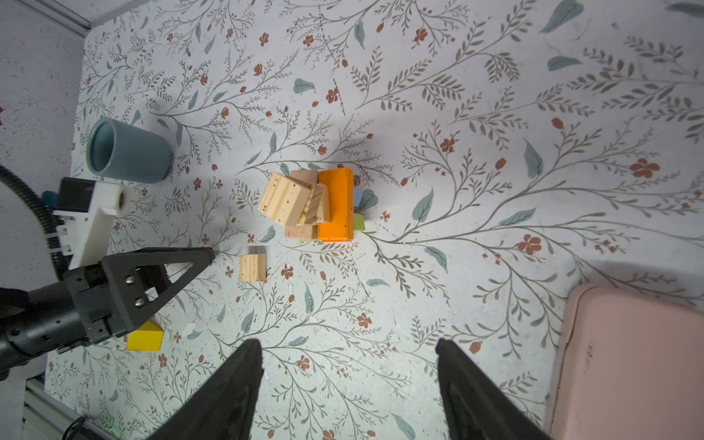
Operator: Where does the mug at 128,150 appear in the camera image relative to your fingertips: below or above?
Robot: above
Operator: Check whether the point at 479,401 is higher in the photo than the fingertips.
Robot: no
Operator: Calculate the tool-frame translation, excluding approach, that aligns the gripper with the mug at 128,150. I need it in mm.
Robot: left 298, then up 11
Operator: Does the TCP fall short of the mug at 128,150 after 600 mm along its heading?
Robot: no
